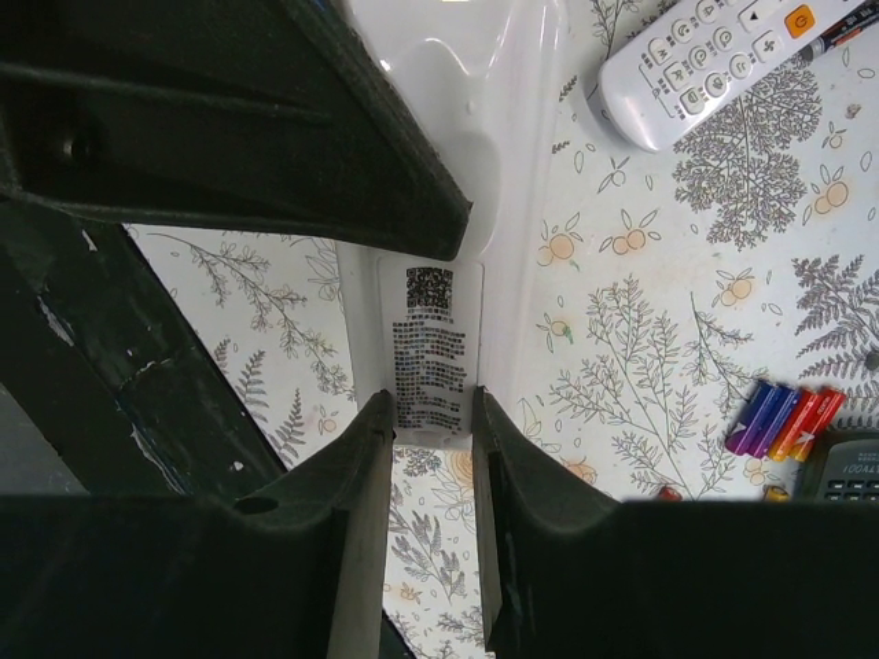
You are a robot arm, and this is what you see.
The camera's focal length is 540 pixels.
Query: which one closer to gripper, the orange button at pixel (800,21) or the printed label at pixel (433,350)?
Options: the orange button | the printed label
Result: the printed label
